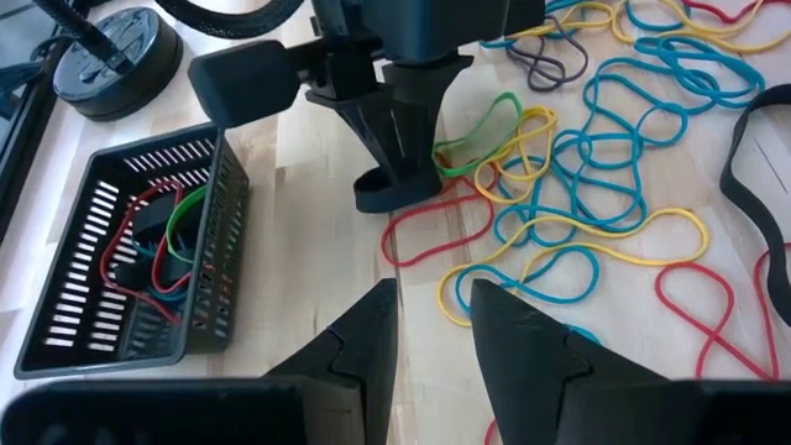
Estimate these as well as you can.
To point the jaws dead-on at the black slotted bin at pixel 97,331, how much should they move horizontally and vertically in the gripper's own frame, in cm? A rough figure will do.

21 centimeters left, 10 centimeters down.

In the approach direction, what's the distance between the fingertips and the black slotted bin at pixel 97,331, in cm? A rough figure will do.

Roughly 12 centimeters.

